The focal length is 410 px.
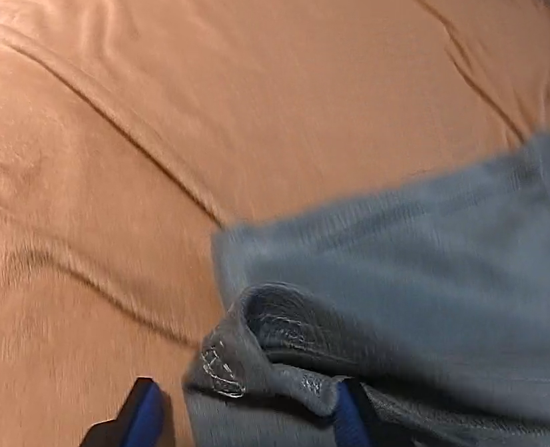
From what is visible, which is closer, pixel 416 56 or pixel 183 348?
pixel 183 348

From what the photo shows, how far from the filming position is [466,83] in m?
0.259

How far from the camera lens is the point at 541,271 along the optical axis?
6.46 inches

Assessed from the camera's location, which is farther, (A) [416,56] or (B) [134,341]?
(A) [416,56]

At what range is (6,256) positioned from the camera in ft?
0.411

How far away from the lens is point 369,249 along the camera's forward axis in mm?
150

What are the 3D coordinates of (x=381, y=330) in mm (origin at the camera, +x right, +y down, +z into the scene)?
(35, 34, 128)

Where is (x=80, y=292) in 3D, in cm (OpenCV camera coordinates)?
(-6.5, 2.2, 12.5)

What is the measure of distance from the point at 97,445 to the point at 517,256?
0.180 metres

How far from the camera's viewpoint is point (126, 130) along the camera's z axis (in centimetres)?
16.6

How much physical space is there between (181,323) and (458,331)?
0.099 m

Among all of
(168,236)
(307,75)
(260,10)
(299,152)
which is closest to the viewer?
(168,236)

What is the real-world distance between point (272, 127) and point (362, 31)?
0.451ft

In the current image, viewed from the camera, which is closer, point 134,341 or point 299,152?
point 134,341

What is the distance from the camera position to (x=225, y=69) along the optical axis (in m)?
0.209

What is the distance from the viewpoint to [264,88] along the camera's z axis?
204 millimetres

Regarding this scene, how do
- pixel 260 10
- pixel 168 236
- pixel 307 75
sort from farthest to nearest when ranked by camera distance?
pixel 260 10 > pixel 307 75 > pixel 168 236

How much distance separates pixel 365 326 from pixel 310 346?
19 mm

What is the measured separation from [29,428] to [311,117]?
0.581 ft

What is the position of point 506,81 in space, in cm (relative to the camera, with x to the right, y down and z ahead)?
(18.5, -11.9, 27.8)

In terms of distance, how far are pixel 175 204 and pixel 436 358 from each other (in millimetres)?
109

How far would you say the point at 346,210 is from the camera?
0.157m

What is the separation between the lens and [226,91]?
197 millimetres
